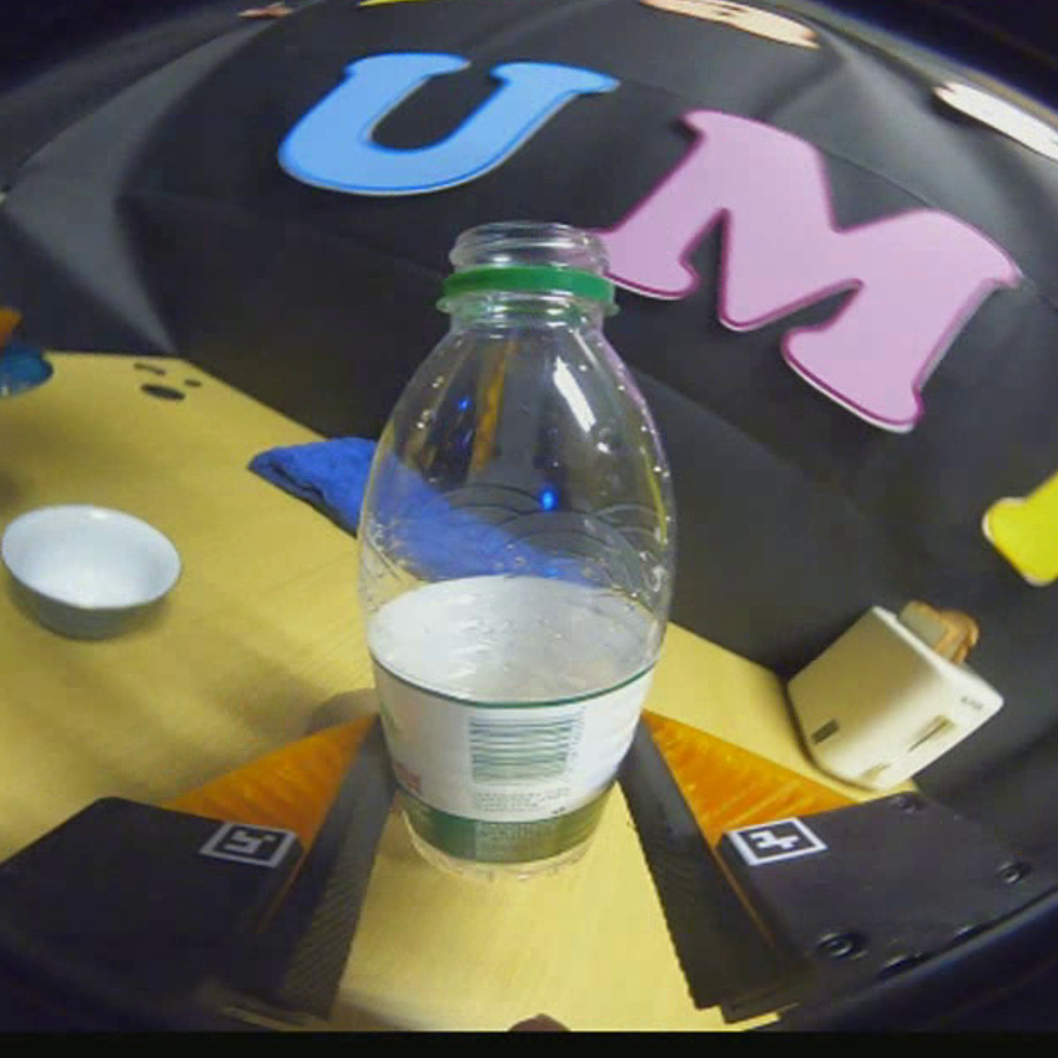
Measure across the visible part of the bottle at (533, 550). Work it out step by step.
Real span ≈ 6.2 cm
Edges: (360, 550), (673, 550)
Span in pixels = 673 − 360 = 313 px
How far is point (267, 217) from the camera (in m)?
0.411
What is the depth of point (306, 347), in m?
0.524
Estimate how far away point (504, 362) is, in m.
0.088
